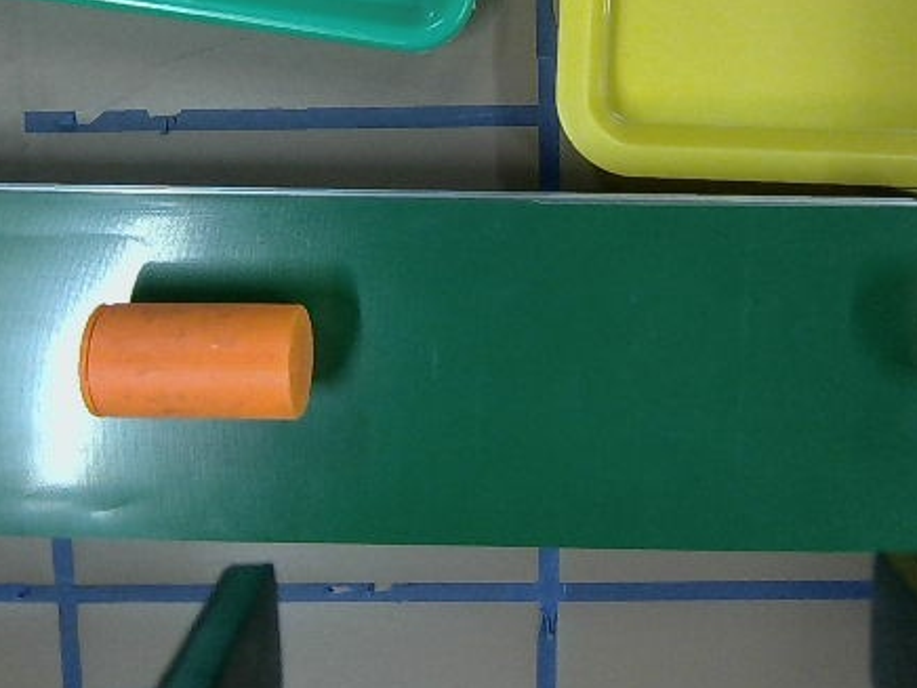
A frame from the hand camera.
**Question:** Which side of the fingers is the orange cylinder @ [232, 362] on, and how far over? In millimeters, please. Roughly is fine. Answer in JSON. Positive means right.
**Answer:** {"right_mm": -113}

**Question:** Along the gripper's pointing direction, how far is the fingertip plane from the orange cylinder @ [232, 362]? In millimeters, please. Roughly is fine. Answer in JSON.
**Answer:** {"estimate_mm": 211}

